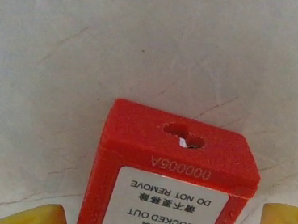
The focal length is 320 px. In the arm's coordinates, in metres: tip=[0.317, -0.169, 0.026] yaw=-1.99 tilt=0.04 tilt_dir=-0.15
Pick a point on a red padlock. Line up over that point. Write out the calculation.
Red padlock: pixel (169, 208)
Where the gripper would land: (162, 220)
Gap right in the picture ≈ 0.002 m
Gap up in the picture ≈ 0.014 m
Picture right, in the arm's axes = (cos(yaw), sin(yaw)) = (cos(-1.99), sin(-1.99)) = (-0.407, -0.913)
Picture up, in the arm's axes = (-sin(yaw), cos(yaw)) = (0.913, -0.407)
Move = gap right × picture right + gap up × picture up = 0.002 × (-0.407, -0.913) + 0.014 × (0.913, -0.407) = (0.012, -0.008) m
Goal = tip + move = (0.317, -0.169) + (0.012, -0.008) = (0.329, -0.177) m
Length of the move = √(0.012² + (-0.008)²) = 0.014 m
Already lined up (within 0.02 m)? 0.014 < 0.02, so yes
